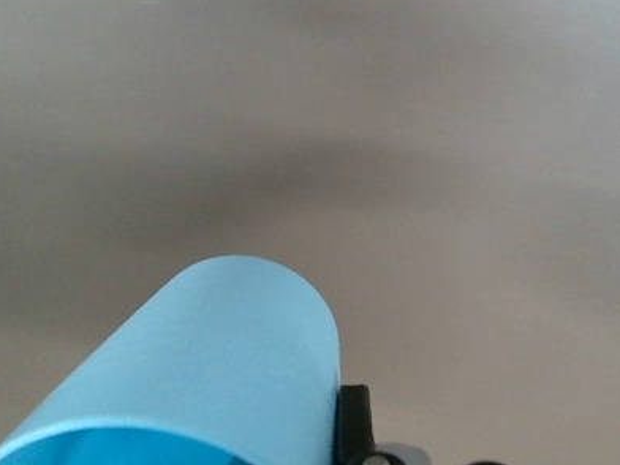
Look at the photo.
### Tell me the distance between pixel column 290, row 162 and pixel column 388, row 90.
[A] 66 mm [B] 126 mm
A

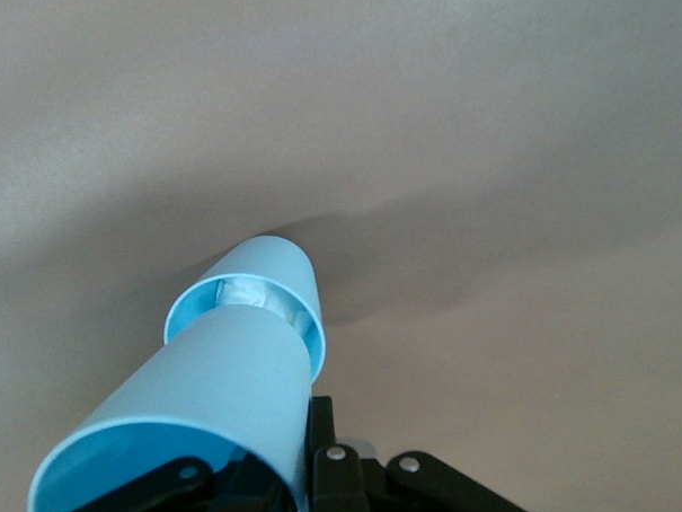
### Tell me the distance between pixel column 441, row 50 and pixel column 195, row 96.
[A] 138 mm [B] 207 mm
A

